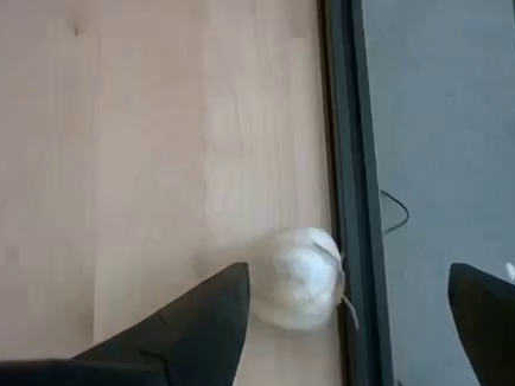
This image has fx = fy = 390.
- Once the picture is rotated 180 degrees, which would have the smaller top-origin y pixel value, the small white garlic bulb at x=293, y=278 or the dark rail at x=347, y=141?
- The small white garlic bulb.
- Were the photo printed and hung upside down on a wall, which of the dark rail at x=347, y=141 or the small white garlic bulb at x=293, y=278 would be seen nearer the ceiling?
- The small white garlic bulb.
